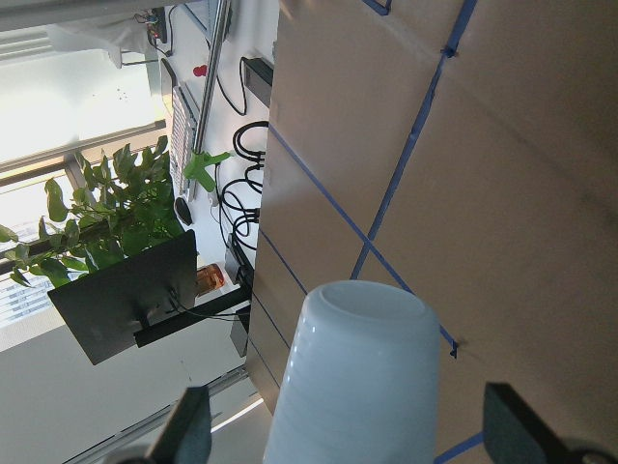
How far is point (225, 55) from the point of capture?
2.826ft

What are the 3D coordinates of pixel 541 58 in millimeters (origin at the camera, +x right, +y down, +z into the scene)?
(151, -114, 294)

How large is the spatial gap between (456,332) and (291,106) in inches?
13.34

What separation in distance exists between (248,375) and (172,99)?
33.04 inches

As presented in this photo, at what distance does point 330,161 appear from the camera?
553mm

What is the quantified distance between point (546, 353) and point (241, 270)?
926 millimetres

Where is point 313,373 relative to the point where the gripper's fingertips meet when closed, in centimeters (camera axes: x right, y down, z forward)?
(-1.1, -0.5, 0.6)

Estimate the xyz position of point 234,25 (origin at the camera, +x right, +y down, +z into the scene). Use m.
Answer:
(-0.135, -0.363, 0.790)

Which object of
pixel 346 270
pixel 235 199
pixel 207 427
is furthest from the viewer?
pixel 235 199

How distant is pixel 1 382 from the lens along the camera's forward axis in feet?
7.476

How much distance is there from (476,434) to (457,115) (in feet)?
1.195

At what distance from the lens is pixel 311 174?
604 mm

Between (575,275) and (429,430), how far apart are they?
0.227m

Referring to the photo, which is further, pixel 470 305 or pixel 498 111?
pixel 470 305

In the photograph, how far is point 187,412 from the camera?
0.127m

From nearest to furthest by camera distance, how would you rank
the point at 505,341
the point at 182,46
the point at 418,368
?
the point at 418,368 → the point at 505,341 → the point at 182,46

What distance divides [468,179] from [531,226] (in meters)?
0.064

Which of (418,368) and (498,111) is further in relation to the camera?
(498,111)

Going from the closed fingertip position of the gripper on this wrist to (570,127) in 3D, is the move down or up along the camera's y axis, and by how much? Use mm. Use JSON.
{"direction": "up", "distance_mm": 127}

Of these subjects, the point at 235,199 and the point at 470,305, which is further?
the point at 235,199

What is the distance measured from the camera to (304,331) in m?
0.176

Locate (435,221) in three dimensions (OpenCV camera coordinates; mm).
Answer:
(121, -10, 435)

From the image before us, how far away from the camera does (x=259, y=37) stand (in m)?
0.733

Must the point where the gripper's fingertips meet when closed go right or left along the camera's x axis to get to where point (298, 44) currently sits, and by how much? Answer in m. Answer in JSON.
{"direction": "left", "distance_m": 0.026}

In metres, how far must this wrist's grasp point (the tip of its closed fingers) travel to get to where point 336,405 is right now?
0.005

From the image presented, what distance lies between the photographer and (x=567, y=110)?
293mm

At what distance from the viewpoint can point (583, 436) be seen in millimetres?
382
